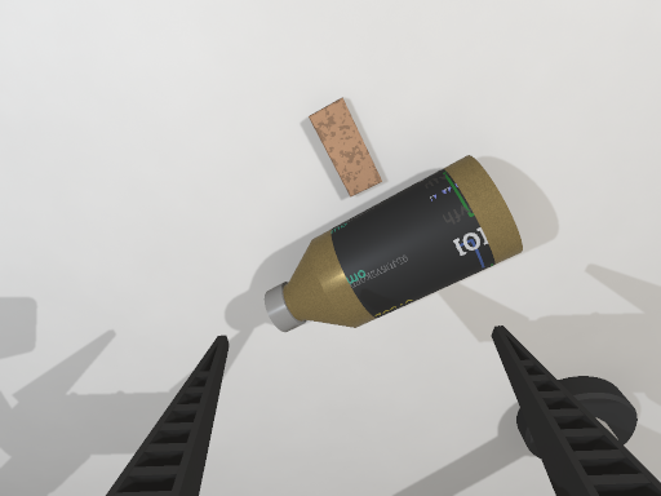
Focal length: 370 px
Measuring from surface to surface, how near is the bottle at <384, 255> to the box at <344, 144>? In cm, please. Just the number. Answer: 1.2
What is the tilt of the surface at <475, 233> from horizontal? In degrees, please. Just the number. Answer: 11
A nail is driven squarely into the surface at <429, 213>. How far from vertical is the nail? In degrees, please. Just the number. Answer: 47
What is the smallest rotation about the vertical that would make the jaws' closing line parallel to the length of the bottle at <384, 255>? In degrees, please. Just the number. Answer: 29
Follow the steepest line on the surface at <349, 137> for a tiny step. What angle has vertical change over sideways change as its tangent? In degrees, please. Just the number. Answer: 0
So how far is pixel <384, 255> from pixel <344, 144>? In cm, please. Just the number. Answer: 7.2
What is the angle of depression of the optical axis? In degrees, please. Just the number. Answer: 63
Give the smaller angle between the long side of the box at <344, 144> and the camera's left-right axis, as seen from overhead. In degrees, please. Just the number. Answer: 62
